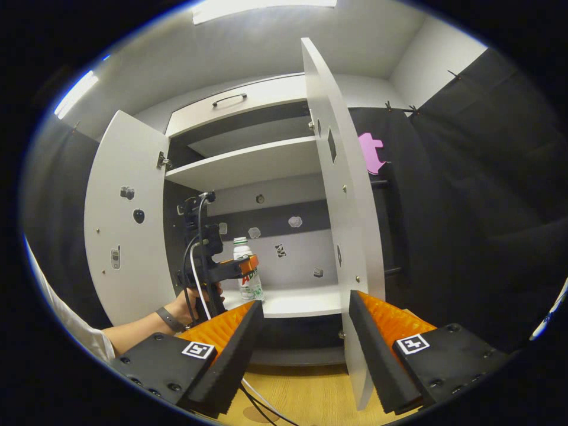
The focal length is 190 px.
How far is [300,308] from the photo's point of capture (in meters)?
0.411

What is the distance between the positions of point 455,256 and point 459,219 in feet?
0.727

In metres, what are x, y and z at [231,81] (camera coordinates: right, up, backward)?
(-0.663, 1.732, -1.630)

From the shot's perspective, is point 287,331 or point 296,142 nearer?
point 296,142

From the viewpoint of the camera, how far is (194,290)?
0.289 metres

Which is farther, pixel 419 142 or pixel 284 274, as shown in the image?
pixel 419 142

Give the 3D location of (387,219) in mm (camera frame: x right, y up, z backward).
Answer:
(498, -35, -811)

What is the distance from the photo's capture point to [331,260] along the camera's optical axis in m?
0.671

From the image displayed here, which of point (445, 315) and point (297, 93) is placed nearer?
point (297, 93)

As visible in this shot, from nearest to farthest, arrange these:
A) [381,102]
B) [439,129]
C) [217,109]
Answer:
1. [217,109]
2. [439,129]
3. [381,102]

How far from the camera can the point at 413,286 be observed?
2.364 ft

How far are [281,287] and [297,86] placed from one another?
78.1cm

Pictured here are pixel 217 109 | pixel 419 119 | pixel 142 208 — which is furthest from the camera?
pixel 419 119

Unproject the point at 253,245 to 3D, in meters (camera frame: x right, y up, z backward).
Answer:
(-0.122, -0.146, -0.731)

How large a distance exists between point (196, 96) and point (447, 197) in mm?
2589

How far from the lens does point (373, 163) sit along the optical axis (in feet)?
2.829

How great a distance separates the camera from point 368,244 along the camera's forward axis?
0.448 ft

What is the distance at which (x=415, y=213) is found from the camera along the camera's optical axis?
0.775 metres

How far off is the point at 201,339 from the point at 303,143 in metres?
0.477

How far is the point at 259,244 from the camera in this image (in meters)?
0.728

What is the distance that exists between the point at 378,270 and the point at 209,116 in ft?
2.066

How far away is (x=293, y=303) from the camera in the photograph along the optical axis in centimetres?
45.5

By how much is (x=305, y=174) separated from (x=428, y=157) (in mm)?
756
